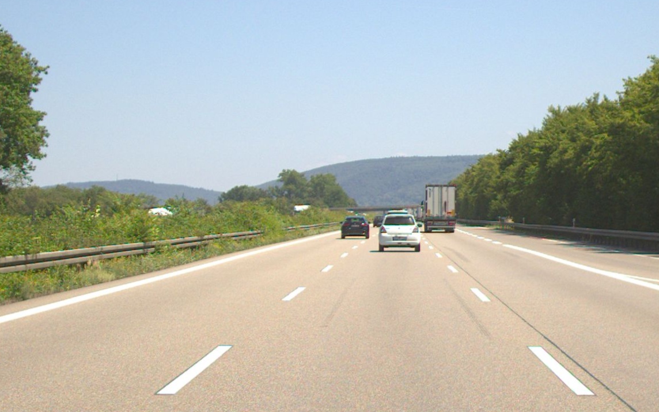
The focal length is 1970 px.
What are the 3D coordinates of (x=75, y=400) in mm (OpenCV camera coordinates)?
(-2041, 1554, 15932)

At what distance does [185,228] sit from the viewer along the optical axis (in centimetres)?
6407

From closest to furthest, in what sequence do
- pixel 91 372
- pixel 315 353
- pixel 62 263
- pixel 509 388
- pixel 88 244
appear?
pixel 509 388 → pixel 91 372 → pixel 315 353 → pixel 62 263 → pixel 88 244

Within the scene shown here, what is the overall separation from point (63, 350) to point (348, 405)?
6945 mm

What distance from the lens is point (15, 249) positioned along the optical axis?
114 feet

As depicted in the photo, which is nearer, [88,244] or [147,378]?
[147,378]

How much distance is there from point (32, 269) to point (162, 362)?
18.2 meters

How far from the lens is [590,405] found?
15555 millimetres

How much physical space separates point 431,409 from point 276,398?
1451 mm

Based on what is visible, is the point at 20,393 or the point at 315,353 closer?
the point at 20,393

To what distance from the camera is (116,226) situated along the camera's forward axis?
178ft

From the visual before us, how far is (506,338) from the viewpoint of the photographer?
24.1 meters

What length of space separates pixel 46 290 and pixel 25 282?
49 centimetres

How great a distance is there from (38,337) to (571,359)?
6.79 meters

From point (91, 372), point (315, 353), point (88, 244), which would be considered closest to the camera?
point (91, 372)

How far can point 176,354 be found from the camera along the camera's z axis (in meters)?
20.6

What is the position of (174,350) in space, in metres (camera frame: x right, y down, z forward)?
(-1.69, 1.57, 21.68)

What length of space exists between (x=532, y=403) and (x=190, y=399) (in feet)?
9.05

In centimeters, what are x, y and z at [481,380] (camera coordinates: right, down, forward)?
(138, 158, 1790)

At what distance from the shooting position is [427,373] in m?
18.8

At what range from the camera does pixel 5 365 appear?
19.3 meters

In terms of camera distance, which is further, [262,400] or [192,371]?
[192,371]

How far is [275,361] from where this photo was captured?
19.9m
